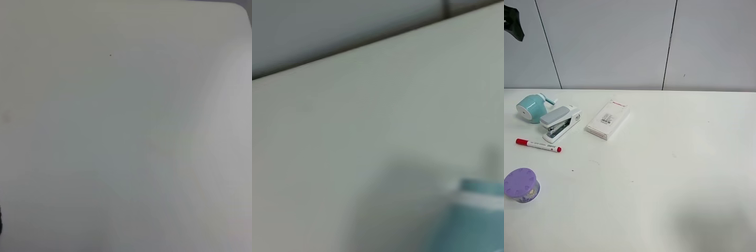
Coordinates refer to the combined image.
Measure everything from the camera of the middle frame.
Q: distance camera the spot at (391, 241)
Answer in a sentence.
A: Looking through the camera, the spot at (391, 241) is about 39.1 cm away.
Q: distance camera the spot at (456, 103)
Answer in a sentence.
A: Looking through the camera, the spot at (456, 103) is about 39.4 cm away.
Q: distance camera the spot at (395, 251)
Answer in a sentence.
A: Looking through the camera, the spot at (395, 251) is about 39.0 cm away.
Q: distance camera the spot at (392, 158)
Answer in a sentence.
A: Looking through the camera, the spot at (392, 158) is about 39.7 cm away.
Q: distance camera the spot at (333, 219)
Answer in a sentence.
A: Looking through the camera, the spot at (333, 219) is about 39.8 cm away.
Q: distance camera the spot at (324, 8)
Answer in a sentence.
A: Looking through the camera, the spot at (324, 8) is about 34.3 cm away.
